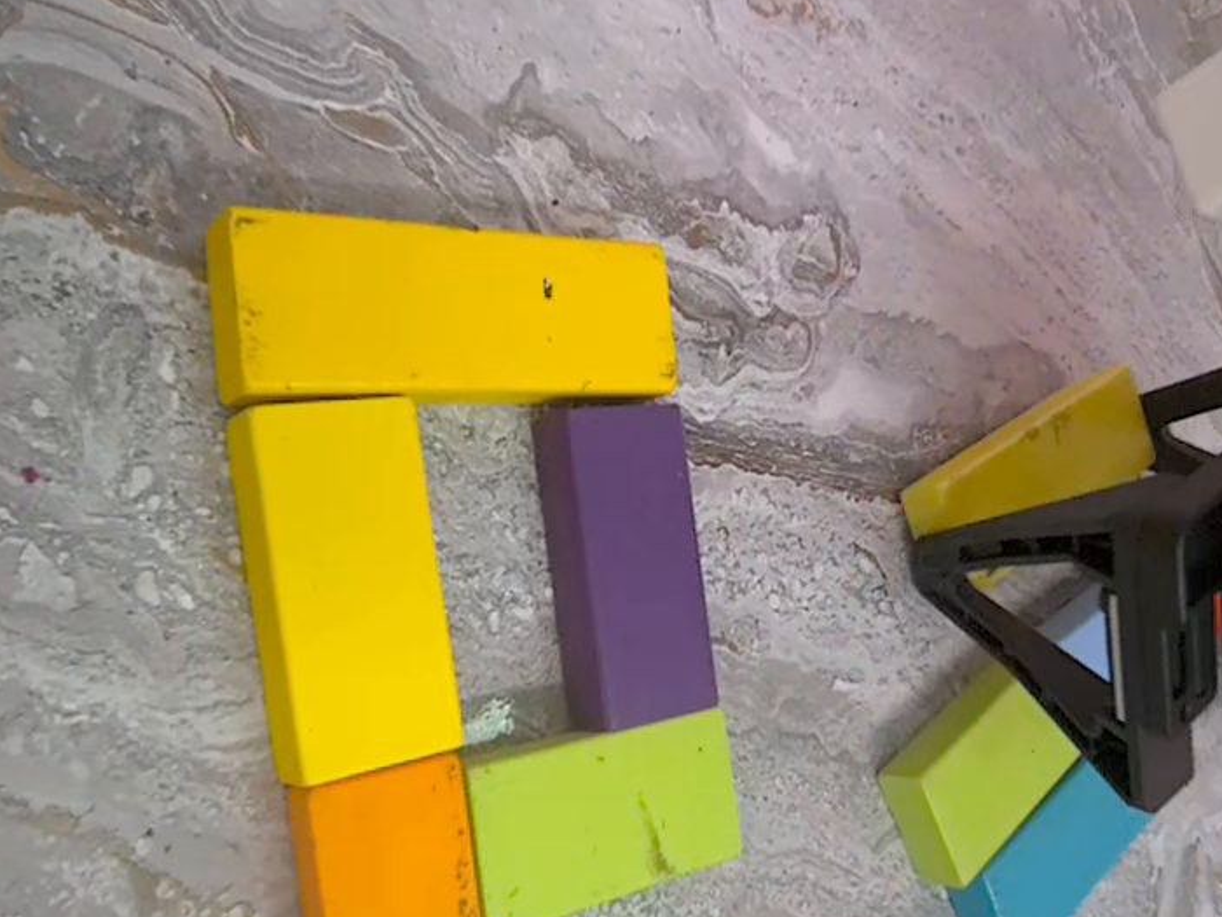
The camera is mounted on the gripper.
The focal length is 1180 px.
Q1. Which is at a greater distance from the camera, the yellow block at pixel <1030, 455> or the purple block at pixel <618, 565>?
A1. The yellow block lies farther out.

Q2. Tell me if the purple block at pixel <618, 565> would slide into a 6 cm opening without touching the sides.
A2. yes

